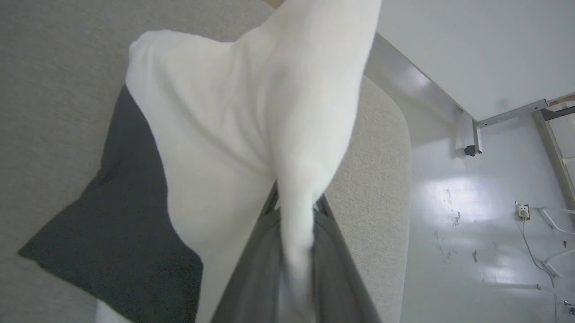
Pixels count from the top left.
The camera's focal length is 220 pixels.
the black sleeve located at (112,215) depth (from camera)	142 mm
point (480,55) / the black sleeve located at (112,215) distance	1263 mm
closer: point (506,71) or point (172,184)	point (172,184)
depth at point (480,55)	880 mm
point (510,79) observed depth	928 mm
point (474,255) depth from viewpoint	1002 mm
point (172,184) ↔ point (474,255) distance	1340 mm
point (249,18) distance from point (506,71)	1196 mm
